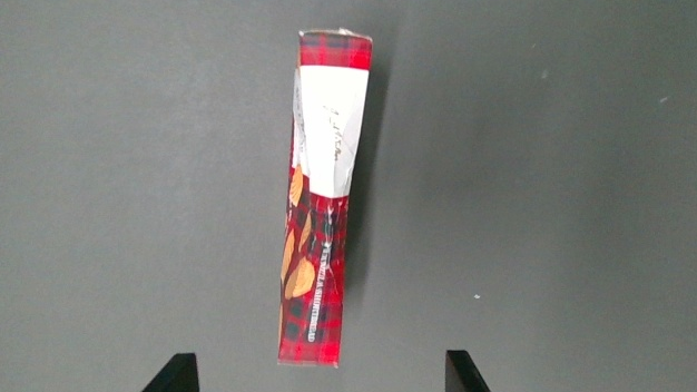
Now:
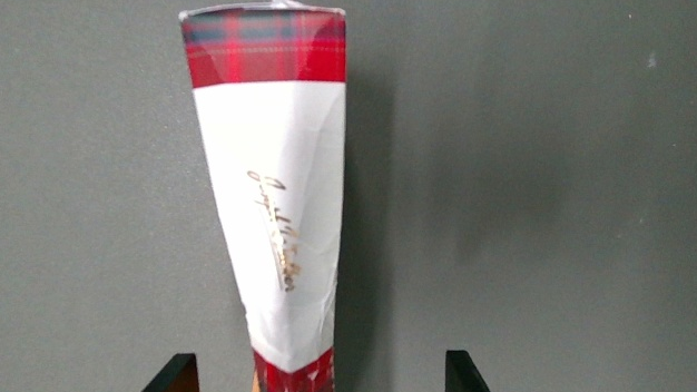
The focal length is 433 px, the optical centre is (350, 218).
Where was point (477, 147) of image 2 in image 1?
[432, 115]
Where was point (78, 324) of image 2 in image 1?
[174, 200]
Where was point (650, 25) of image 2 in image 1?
[542, 52]
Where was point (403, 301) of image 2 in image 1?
[377, 207]
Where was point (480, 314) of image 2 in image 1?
[424, 222]
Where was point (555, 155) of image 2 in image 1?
[479, 126]
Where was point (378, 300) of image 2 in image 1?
[362, 205]
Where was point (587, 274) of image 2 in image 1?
[493, 203]
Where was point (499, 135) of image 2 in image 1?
[446, 109]
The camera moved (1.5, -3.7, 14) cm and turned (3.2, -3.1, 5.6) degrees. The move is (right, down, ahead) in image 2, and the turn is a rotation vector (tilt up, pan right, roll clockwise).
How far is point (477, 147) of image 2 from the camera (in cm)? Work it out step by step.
Match in image 1: (432, 115)
Lens distortion: small
Without the rotation = (432, 115) rotated by (-3.2, 3.1, -5.6) degrees = (446, 131)
Parallax in x = 446 - 477 = -31 px
Pixels from centre = 446 - 350 = 96 px
Depth = (focal length × move right - pixels from centre × move ahead) / parallax = (433 × 1.5 - 96 × 14) / (-31) = (649.5 - 1344) / (-31) = -694.5 / (-31) = 22.4 cm
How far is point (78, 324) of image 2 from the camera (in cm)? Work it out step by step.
Match in image 1: (174, 200)
Lens distortion: small
Without the rotation = (174, 200) rotated by (-3.2, 3.1, -5.6) degrees = (201, 240)
Parallax in x = 201 - 78 = 123 px
Pixels from centre = 201 - 350 = -149 px
Depth = (focal length × move right - pixels from centre × move ahead) / parallax = (433 × 1.5 - (-149) × 14) / 123 = (649.5 - (-2086)) / 123 = 2735.5 / 123 = 22.2 cm
